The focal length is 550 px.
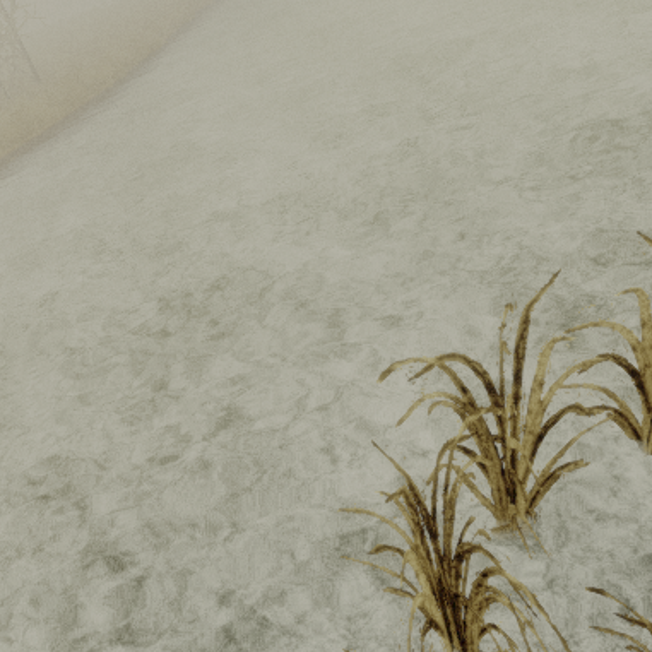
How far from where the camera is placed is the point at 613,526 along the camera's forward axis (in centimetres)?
335

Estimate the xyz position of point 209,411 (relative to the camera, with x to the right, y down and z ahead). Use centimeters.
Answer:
(-104, 75, 472)

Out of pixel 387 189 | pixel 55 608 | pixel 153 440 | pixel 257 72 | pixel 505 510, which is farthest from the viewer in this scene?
pixel 257 72

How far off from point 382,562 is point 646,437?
5.50 ft

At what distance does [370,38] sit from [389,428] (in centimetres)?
1145

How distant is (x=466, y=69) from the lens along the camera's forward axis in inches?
380

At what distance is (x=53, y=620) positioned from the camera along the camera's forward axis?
351 centimetres

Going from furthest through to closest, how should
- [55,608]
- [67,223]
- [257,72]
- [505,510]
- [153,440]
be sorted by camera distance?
[257,72] → [67,223] → [153,440] → [55,608] → [505,510]

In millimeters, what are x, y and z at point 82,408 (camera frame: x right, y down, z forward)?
(-2418, 814, 5130)

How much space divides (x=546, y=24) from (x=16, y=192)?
1076 cm

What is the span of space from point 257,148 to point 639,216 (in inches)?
234

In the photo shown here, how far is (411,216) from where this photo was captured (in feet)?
21.1

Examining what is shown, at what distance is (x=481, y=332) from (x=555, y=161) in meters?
2.92

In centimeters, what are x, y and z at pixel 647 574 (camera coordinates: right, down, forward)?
(163, 129, 313)

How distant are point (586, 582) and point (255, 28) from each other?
734 inches

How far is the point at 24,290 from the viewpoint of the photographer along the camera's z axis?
7.41 meters

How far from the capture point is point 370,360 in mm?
4782

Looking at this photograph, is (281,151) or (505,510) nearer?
(505,510)

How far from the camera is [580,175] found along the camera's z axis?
6236 millimetres

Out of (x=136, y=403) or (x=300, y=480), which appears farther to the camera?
(x=136, y=403)

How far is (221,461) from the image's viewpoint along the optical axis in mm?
4271

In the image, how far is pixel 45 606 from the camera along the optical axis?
3.60 m
